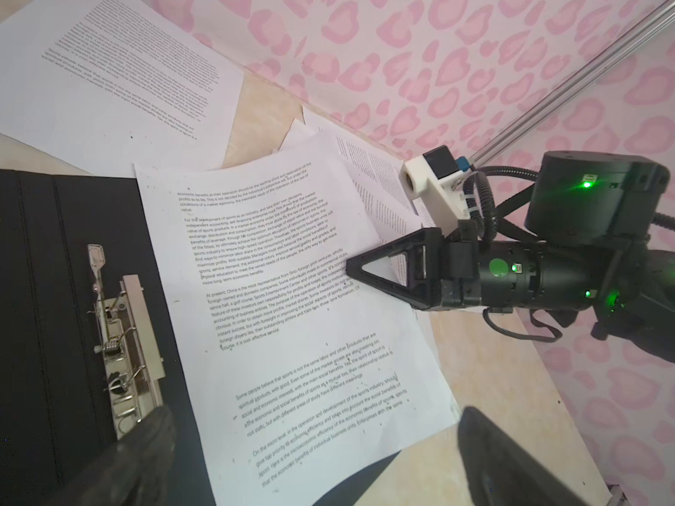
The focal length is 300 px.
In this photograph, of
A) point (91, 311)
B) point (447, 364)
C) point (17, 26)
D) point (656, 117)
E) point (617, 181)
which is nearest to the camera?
point (91, 311)

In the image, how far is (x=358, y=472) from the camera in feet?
0.859

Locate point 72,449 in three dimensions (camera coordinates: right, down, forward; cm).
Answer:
(-14.6, 10.1, 15.1)

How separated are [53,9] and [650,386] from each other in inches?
41.75

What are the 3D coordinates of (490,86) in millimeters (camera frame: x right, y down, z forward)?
(341, -351, 702)

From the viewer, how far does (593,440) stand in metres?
0.664

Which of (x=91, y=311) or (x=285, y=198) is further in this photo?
(x=285, y=198)

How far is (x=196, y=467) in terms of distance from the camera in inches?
7.29

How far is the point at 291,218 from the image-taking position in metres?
0.325

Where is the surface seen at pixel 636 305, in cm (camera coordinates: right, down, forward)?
(20.9, 3.4, 22.8)

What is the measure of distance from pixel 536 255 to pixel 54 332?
35.7cm

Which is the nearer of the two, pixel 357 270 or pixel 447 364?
pixel 357 270

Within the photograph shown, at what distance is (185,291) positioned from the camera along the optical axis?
0.233m

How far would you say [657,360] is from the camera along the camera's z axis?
620 mm

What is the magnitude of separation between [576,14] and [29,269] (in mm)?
911

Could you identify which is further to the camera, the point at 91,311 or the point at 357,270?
the point at 357,270

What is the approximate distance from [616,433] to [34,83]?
1.026 meters

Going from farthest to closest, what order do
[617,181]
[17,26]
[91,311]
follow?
[17,26] > [617,181] > [91,311]

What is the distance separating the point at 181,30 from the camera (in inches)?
15.96

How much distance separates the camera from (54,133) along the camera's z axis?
0.223 m

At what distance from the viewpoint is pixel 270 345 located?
0.854ft

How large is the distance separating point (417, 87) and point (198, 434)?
683mm

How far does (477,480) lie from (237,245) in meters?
0.253
